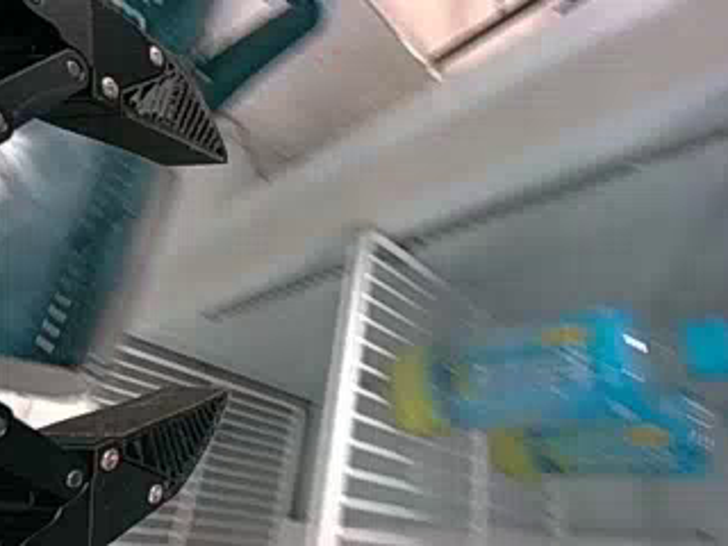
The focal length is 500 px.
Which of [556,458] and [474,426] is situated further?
[556,458]

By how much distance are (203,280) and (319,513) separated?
0.972 feet

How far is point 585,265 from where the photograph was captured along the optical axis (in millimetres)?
407

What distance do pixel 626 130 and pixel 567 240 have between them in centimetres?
12.0

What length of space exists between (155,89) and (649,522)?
1.829ft

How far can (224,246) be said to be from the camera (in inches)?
18.57

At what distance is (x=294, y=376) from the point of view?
770 millimetres

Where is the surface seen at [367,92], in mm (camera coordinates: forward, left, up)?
(1170, -10, 429)

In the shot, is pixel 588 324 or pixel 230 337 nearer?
pixel 588 324

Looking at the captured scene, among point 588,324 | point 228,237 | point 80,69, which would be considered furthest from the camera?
point 228,237

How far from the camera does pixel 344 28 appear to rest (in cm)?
103.8

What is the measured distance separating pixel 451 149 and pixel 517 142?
4.2 cm

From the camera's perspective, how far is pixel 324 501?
0.943 feet

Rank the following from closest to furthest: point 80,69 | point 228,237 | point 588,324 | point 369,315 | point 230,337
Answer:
point 80,69, point 588,324, point 369,315, point 228,237, point 230,337

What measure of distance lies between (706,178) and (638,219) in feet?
0.176

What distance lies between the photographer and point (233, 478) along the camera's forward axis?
763mm

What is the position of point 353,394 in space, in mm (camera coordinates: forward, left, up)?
(317, 6, -78)

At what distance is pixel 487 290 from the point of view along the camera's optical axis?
18.14 inches

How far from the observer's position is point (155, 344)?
0.697 m

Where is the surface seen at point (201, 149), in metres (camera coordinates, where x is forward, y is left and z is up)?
(0.171, 0.055, 0.042)

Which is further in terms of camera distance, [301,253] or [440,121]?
[301,253]

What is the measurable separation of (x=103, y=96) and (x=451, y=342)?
251mm

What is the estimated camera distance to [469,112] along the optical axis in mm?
293
